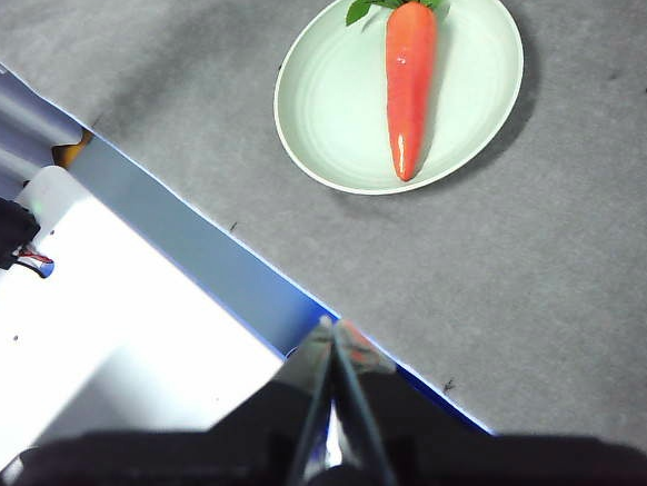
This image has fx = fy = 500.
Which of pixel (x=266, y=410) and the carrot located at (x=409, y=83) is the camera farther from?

The carrot located at (x=409, y=83).

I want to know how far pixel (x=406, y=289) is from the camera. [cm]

About 36.0 cm.

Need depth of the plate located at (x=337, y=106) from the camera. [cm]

About 42.8 cm.

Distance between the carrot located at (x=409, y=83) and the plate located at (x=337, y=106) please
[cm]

About 7.4 cm.

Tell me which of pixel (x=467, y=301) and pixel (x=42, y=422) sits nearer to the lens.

Pixel (x=467, y=301).

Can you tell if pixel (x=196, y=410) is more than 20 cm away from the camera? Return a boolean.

True

